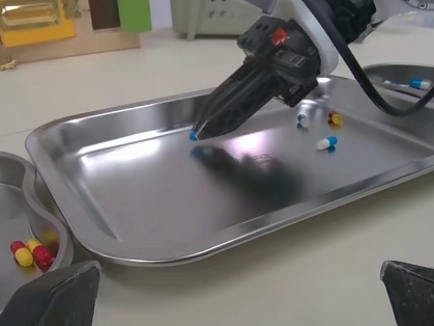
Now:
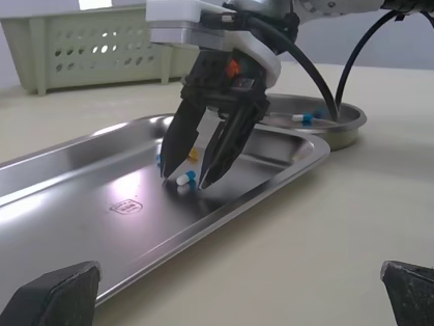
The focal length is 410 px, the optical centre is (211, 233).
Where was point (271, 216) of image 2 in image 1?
[414, 199]
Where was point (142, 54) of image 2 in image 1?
hidden
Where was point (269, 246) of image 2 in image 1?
[407, 229]
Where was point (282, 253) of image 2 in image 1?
[420, 240]
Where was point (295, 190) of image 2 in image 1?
out of view
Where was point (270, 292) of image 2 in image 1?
hidden
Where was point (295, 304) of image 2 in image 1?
hidden
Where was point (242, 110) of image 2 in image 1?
moved
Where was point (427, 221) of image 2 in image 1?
out of view
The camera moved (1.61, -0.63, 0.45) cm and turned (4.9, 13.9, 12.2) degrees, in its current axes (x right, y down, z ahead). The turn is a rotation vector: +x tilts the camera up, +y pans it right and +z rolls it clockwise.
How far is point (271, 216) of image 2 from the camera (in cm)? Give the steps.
Match in image 1: (414, 199)
Lens distortion: small
With the camera's turn undone = (414, 199) rotated by (-4.9, -13.9, -12.2) degrees = (294, 207)
Shift in x = 294 - 271 = 23 px
Pixels from centre = 294 - 211 = 83 px
Depth = (focal length · move right - pixels from centre · move ahead) / shift = (410 · 1.61 - 83 · 0.45) / 23 = (660.1 - 37.35) / 23 = 622.75 / 23 = 27.1 cm
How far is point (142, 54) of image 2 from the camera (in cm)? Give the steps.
Match in image 1: hidden, so can't triangulate
Depth ≈ 64.8 cm
